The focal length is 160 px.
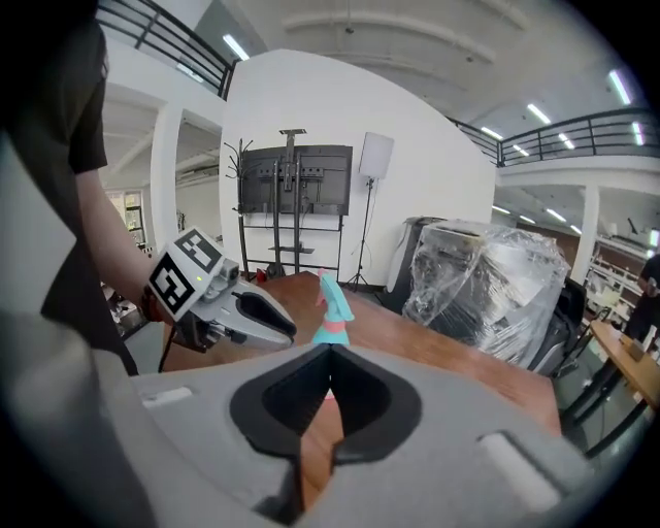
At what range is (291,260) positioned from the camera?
5.821ft

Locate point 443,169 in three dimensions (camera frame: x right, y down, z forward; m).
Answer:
(1.278, -1.073, 1.402)

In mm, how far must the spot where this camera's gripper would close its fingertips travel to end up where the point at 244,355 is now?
296

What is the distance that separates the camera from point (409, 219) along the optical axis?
139.5 centimetres

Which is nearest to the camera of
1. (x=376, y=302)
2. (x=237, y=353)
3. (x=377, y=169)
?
(x=237, y=353)

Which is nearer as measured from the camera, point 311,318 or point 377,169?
point 311,318

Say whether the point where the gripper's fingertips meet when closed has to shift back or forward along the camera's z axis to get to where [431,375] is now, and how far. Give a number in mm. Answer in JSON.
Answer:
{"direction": "back", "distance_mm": 51}

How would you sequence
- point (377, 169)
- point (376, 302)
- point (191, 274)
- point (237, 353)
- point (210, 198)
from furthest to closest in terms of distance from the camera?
point (210, 198) > point (376, 302) > point (377, 169) > point (237, 353) > point (191, 274)

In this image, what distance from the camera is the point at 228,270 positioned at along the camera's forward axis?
171 mm

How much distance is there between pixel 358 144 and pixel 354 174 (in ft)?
1.070

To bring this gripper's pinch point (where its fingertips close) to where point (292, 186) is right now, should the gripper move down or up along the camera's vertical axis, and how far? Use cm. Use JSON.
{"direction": "up", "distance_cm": 76.3}

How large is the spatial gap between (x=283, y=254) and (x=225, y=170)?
1394 mm

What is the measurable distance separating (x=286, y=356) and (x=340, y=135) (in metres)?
1.843

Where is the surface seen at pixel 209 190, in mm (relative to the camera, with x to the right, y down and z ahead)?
(-2993, -1795, 3050)

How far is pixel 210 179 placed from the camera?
9.686ft

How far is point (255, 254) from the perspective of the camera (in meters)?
1.850

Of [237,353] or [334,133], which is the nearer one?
[237,353]

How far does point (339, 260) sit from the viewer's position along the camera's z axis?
5.622 feet

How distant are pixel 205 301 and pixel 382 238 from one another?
169.8cm

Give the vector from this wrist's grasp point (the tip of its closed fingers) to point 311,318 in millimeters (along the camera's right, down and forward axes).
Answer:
(-50, 101, 319)

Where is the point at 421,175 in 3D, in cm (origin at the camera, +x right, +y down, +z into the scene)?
(96.9, -95.3, 143.5)

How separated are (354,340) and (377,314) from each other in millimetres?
142

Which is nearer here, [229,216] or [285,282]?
[285,282]

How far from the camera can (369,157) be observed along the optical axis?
120.7 centimetres

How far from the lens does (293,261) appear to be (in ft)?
5.819

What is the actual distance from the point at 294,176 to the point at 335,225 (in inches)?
24.17

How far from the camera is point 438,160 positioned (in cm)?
137.3
